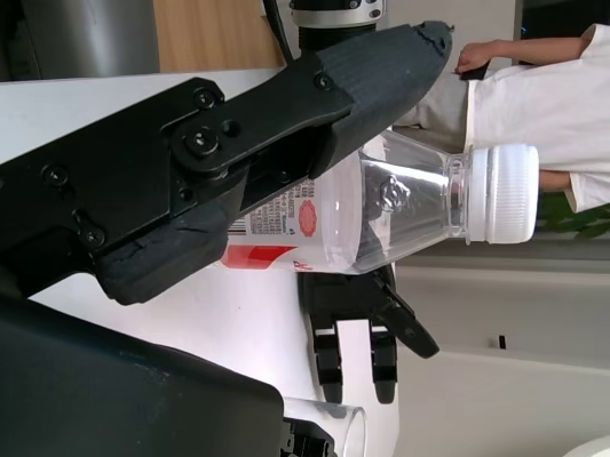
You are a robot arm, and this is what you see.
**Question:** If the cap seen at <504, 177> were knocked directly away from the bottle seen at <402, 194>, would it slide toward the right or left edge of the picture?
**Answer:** right

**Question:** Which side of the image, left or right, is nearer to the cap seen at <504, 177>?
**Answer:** right

